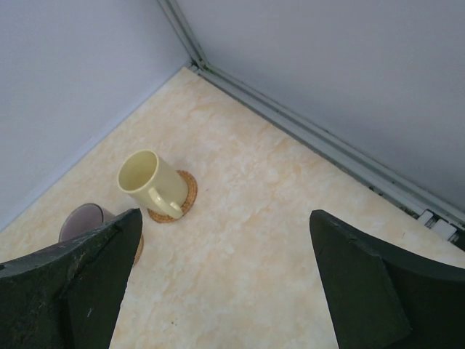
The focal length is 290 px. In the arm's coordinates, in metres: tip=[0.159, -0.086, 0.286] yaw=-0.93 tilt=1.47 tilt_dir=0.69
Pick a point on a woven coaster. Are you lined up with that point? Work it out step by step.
Woven coaster: at (160, 218)
Spot straight below the gripper: (312, 303)
Error right in the picture: about -0.243 m
Error up in the picture: about 0.156 m
Picture right, in the arm's axes = (cos(yaw), sin(yaw)) = (cos(-0.93), sin(-0.93)) = (0.598, -0.802)
Picture up, in the arm's axes = (-sin(yaw), cos(yaw)) = (0.802, 0.598)
Move = error right * picture right + error up * picture up = -0.243 * (0.598, -0.802) + 0.156 * (0.802, 0.598) = (-0.020, 0.288) m
New position = tip + move = (0.159, -0.086) + (-0.020, 0.288) = (0.139, 0.202) m
Distance to move = sqrt((-0.020)^2 + 0.288^2) = 0.289 m
Lined up (within 0.02 m)? 0.289 >= 0.02, so no
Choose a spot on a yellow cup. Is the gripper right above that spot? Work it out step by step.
Yellow cup: at (163, 189)
Spot straight below the gripper: (312, 303)
Error right in the picture: about -0.194 m
Error up in the picture: about 0.170 m
Picture right, in the arm's axes = (cos(yaw), sin(yaw)) = (cos(-0.93), sin(-0.93)) = (0.598, -0.802)
Picture up, in the arm's axes = (-sin(yaw), cos(yaw)) = (0.802, 0.598)
Move = error right * picture right + error up * picture up = -0.194 * (0.598, -0.802) + 0.170 * (0.802, 0.598) = (0.020, 0.257) m
New position = tip + move = (0.159, -0.086) + (0.020, 0.257) = (0.179, 0.171) m
Distance to move = sqrt(0.020^2 + 0.257^2) = 0.258 m
Lined up (within 0.02 m)? 0.258 >= 0.02, so no
